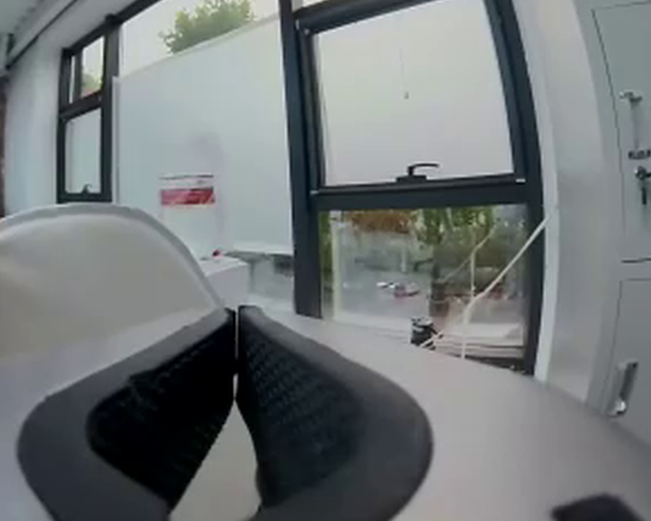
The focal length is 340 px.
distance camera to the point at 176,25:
1.7 meters
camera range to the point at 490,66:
1.2 meters
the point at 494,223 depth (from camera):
1.4 meters
